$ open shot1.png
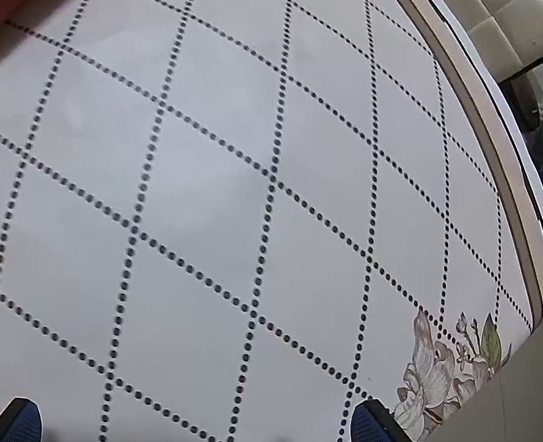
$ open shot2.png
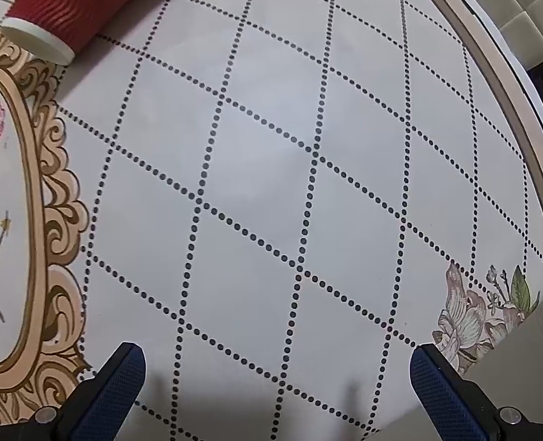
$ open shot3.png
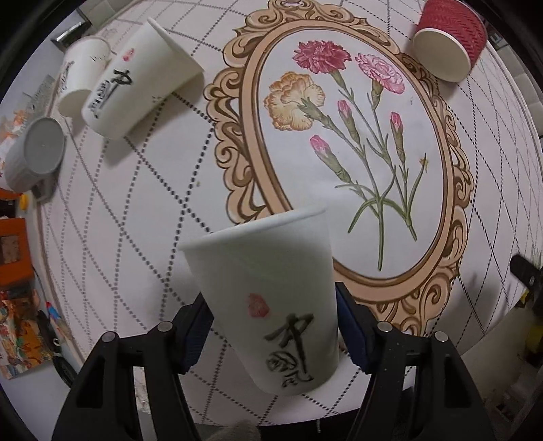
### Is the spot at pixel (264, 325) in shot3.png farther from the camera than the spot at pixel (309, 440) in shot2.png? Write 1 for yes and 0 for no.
0

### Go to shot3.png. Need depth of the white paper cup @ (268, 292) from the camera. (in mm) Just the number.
71

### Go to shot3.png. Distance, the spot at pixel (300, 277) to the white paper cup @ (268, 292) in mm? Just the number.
13

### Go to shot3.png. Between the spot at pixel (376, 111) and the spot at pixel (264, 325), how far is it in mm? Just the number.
161

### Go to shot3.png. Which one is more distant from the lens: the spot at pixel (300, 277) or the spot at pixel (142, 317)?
spot at pixel (142, 317)

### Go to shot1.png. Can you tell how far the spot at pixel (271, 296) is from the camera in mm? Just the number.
167

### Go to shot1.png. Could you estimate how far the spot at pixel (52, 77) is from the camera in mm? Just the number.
154

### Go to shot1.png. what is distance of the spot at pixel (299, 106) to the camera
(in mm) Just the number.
194

